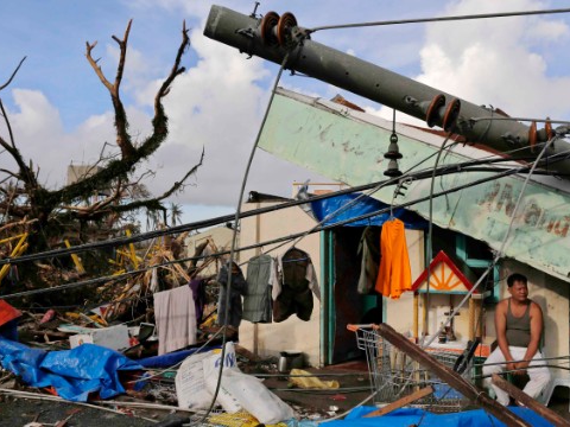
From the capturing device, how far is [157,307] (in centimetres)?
934

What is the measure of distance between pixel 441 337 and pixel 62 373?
18.9 ft

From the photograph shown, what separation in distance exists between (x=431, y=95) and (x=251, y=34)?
6.32 ft

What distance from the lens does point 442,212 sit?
7.95 meters

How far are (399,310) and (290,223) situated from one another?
2842 mm

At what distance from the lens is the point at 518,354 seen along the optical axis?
7.43 metres

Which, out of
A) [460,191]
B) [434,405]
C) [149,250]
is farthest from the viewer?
[149,250]

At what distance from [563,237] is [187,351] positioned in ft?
22.4

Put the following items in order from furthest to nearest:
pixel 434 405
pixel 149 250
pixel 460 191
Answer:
1. pixel 149 250
2. pixel 460 191
3. pixel 434 405

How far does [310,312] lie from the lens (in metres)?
9.11

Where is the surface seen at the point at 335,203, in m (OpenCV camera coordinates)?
(0.83, -0.17, 9.46)

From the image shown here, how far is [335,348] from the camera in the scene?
10.9 m

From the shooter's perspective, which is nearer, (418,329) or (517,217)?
(517,217)

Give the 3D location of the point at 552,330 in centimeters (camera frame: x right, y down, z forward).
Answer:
(376, 164, 798)

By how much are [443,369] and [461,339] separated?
5395 millimetres

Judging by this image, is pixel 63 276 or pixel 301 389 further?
pixel 63 276

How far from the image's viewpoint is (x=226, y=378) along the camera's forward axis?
752 cm

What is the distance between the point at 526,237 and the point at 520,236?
0.08 m

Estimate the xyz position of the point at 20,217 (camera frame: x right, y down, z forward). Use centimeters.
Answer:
(-667, 10, 1488)

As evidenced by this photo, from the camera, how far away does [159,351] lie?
9.63 m

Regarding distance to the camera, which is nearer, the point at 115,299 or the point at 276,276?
the point at 276,276

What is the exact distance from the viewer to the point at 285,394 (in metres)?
8.85

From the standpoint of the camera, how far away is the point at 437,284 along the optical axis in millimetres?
8384
